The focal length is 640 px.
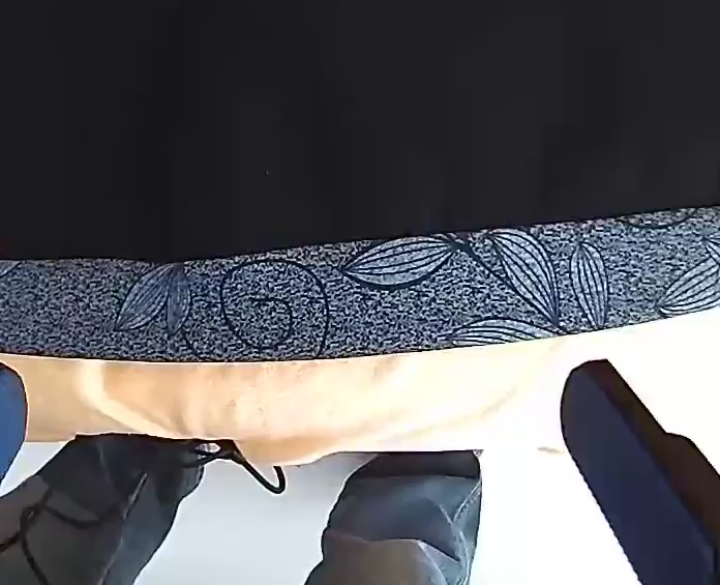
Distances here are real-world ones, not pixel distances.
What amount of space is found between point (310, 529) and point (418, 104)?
0.669 meters

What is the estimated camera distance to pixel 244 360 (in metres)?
0.320

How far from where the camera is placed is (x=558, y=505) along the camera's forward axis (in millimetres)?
787

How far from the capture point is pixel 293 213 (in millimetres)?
304

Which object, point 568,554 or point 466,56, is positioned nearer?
point 466,56

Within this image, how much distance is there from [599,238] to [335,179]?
13.2 centimetres

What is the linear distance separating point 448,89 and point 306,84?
6.9 centimetres

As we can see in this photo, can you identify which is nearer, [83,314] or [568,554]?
[83,314]

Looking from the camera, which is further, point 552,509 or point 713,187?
point 552,509

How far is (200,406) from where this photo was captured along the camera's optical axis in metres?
0.339

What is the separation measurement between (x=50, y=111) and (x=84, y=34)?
0.046 metres

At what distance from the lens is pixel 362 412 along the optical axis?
358mm

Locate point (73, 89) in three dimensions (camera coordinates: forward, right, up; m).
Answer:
(0.302, -0.152, 0.105)

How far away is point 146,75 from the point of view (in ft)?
0.985

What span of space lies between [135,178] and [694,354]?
312mm

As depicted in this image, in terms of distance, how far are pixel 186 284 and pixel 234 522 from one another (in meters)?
0.607

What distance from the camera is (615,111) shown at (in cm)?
29.0

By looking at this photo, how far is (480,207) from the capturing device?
30.0 centimetres

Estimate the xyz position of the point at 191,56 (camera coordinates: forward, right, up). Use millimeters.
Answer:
(298, -84, 118)

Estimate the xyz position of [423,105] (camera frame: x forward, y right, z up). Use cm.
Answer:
(29.4, 3.1, 8.8)

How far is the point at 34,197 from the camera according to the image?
30.9 cm
